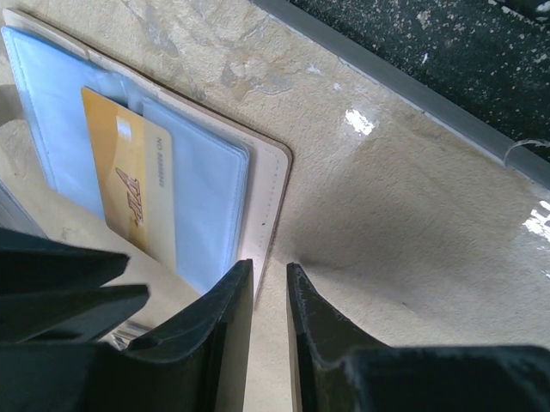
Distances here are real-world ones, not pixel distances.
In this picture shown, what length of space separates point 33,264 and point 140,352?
14.7 cm

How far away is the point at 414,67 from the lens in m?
0.109

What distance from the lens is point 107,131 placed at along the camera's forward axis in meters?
0.169

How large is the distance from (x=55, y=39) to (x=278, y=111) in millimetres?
118

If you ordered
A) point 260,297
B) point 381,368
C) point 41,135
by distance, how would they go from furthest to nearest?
point 41,135 > point 260,297 > point 381,368

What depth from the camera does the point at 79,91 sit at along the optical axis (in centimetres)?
16.9

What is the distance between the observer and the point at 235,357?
0.292ft

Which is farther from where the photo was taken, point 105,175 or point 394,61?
point 105,175

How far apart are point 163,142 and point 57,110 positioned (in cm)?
7.7

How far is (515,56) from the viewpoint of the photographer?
9.4 centimetres

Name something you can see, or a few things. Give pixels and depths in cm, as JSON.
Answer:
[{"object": "metal rail", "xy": [451, 120], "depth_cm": 9.8}, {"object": "gold credit card", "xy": [129, 184], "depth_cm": 18.0}]

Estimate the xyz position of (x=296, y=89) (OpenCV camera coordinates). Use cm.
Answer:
(0.7, -3.6, 11.6)

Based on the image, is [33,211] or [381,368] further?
[33,211]

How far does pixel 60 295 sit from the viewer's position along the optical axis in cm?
16.4

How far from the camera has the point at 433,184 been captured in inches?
4.15

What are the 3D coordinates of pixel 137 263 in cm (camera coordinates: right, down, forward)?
(-9.0, 3.8, 24.5)

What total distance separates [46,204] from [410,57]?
0.911ft

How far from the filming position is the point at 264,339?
0.661ft
